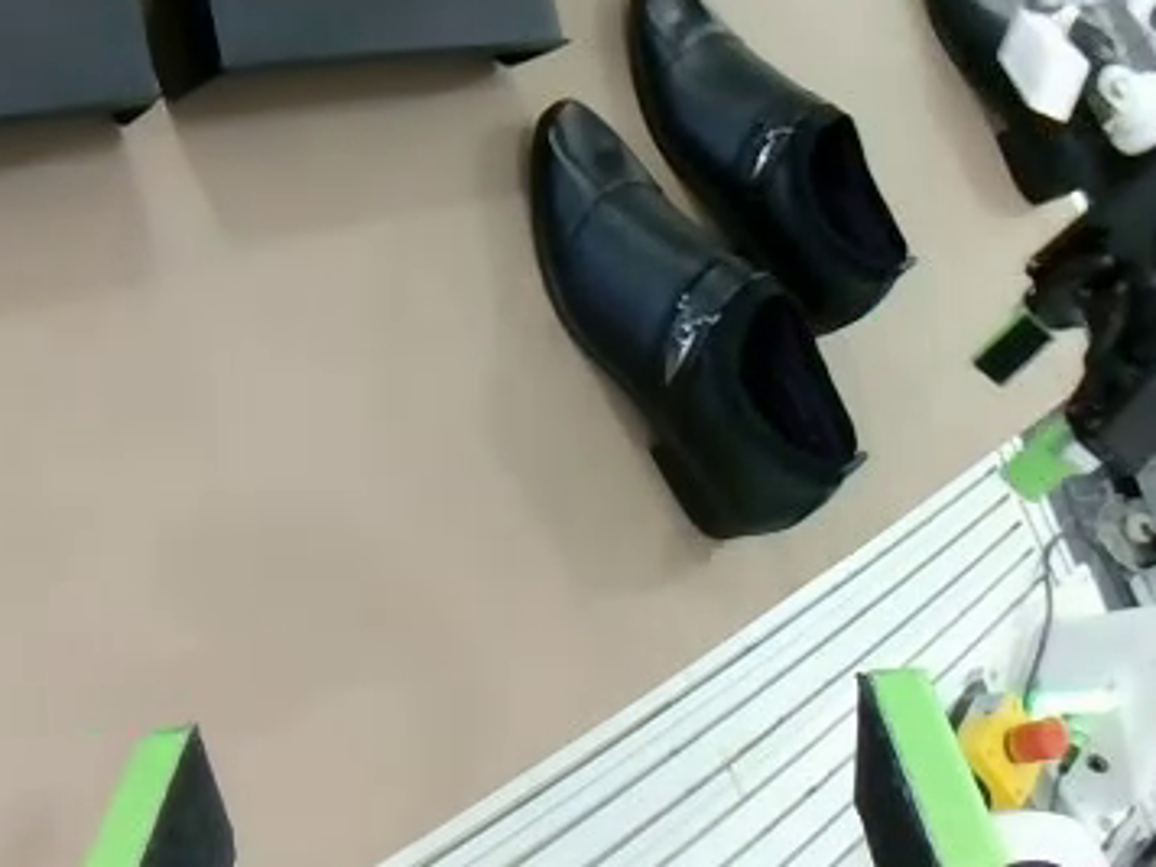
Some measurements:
### wondering how long the black shoe at (699,339) is
Report lengths in centimeters. Number only.
27

### distance camera the black shoe at (699,339)
Report lengths in centimeters. Number only.
60

### Tell me the width of the black shoe at (699,339) in the real world. Report lengths in centimeters. Number only.
10

